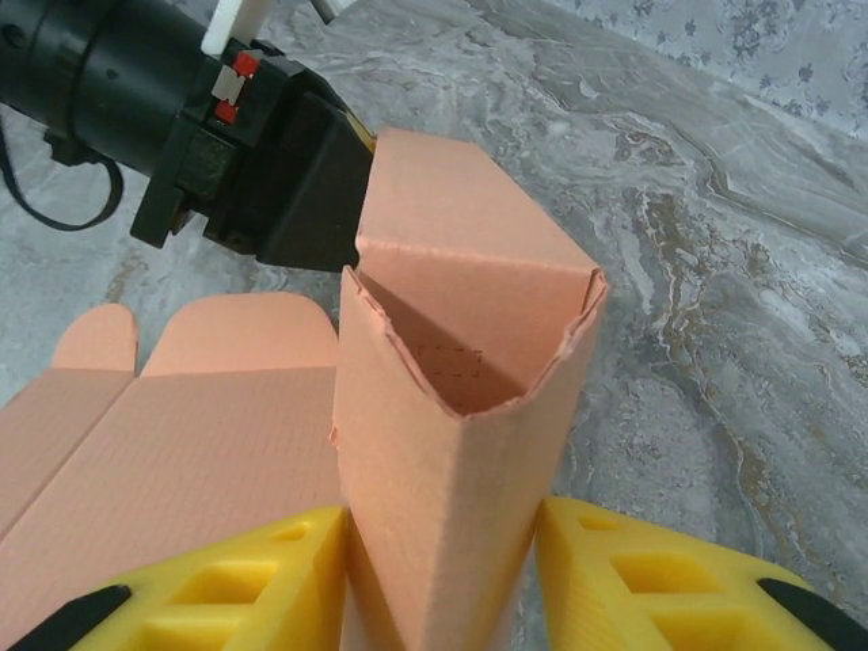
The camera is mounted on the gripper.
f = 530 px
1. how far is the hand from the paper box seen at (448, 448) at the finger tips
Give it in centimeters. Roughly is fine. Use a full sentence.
The straight-line distance between the gripper tips and the paper box seen at (448, 448) is 4 centimeters.
